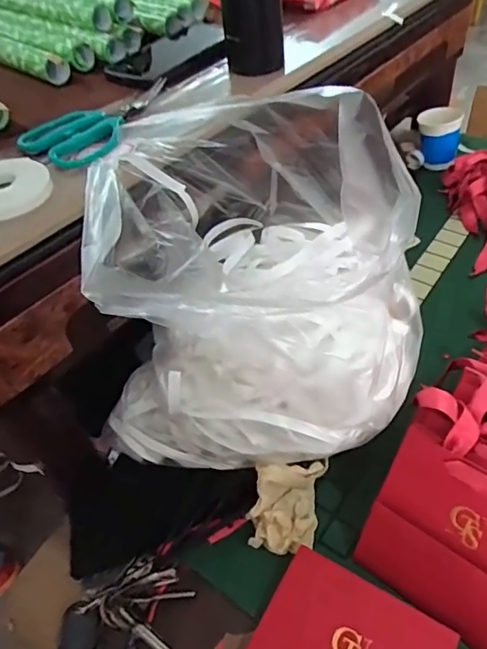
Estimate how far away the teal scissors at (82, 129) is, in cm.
48.3
